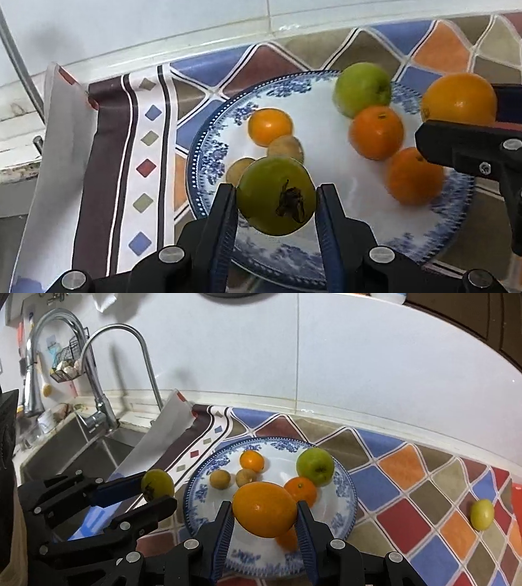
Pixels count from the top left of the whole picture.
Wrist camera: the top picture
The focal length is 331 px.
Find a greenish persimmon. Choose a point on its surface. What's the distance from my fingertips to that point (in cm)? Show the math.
Where the fingertips would meet: at (275, 195), depth ≈ 13.1 cm
Greenish persimmon: at (277, 196), depth ≈ 10.4 cm
Ahead = object depth − fingertip depth = 10.4 − 13.1 = -2.7 cm
Right of the fingertips ≈ 0.1 cm
Down from the fingertips ≈ -0.7 cm
Distance = √(ahead² + right² + down²) = √((-2.7)² + 0.1² + (-0.7)²) = 2.8 cm
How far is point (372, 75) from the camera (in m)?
0.264
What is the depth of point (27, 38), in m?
0.269
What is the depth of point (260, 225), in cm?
11.0
